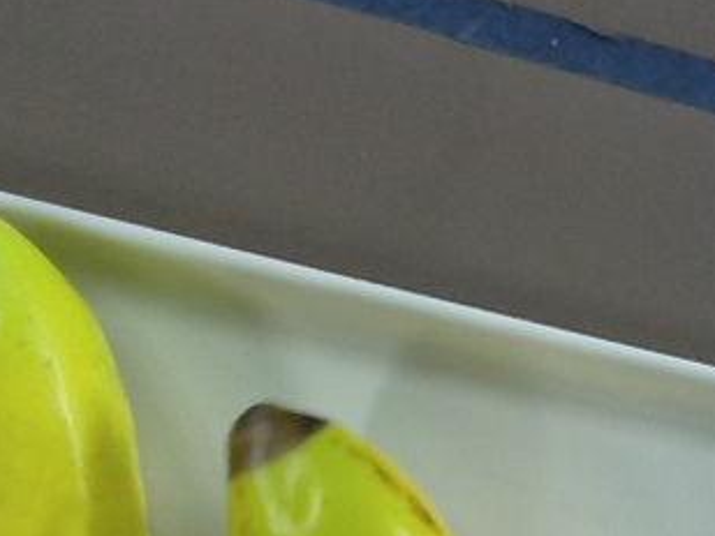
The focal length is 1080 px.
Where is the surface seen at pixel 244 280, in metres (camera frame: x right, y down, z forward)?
(-0.020, 0.002, 0.193)

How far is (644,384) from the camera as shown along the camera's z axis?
188mm

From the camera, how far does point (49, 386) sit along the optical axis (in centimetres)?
17.1

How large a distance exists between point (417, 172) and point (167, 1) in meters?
0.06

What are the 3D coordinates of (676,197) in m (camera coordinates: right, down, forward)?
(0.060, -0.013, 0.198)

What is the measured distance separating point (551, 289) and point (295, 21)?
0.07 m

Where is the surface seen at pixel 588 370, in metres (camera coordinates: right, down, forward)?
(0.041, 0.018, 0.189)

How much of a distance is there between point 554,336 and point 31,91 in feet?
0.34

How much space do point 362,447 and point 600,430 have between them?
2.07 inches

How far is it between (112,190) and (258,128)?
2.8 centimetres

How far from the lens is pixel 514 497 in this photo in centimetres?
18.9

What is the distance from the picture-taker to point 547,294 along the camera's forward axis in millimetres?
196

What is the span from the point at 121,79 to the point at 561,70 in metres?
0.08

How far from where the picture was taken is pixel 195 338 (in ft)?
0.64

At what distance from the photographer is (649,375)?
7.36 inches

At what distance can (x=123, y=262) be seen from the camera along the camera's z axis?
0.20m

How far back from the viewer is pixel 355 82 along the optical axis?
203mm

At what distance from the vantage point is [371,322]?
0.19m
